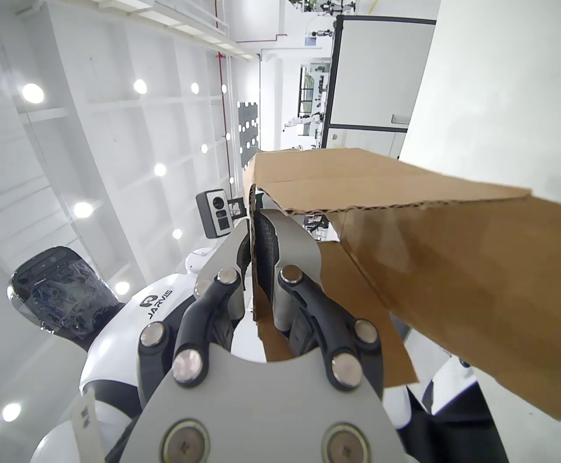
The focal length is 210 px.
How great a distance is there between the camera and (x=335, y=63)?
772mm

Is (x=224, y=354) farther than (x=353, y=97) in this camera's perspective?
No

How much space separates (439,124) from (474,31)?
0.531ft

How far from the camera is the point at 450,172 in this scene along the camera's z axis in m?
0.362

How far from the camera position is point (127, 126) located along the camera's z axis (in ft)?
12.008

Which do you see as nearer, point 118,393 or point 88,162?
point 118,393

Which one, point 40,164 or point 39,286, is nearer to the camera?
point 39,286

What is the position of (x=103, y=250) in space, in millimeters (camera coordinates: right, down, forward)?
(-2916, 437, 3598)

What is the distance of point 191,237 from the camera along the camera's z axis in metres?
5.283

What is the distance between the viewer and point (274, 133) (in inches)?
258.65

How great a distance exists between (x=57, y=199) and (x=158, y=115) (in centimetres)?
238.6

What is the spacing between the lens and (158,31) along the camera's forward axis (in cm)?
390.1

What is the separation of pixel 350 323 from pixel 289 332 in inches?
1.08

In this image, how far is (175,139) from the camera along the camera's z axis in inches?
184.23

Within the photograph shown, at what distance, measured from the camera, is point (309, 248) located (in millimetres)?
94

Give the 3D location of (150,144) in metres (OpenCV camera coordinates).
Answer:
(-2.390, -1.591, 4.128)

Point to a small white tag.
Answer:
[84, 416]

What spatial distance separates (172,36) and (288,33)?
2842 millimetres
